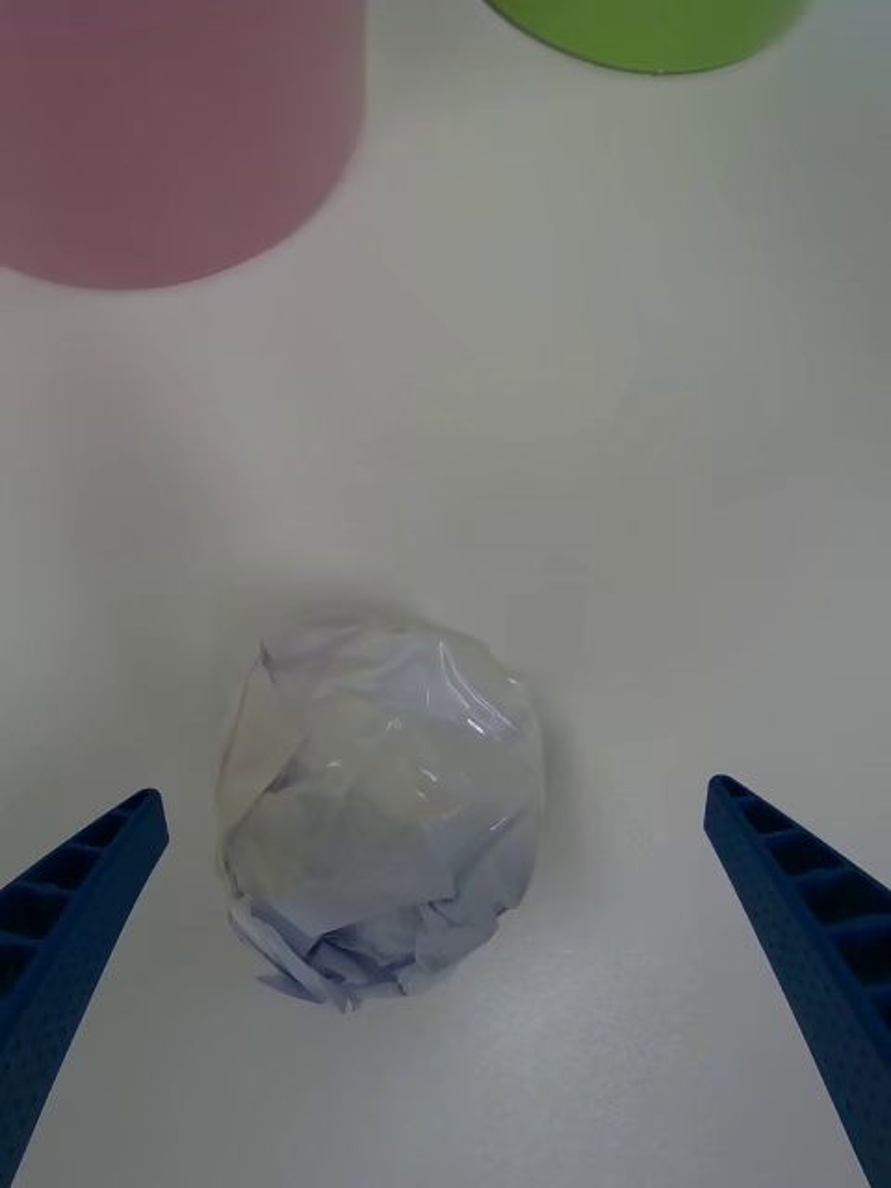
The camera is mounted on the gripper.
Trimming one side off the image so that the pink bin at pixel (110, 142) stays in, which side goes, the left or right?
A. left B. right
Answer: B. right
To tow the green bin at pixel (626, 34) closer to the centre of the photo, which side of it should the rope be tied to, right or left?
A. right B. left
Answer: B. left
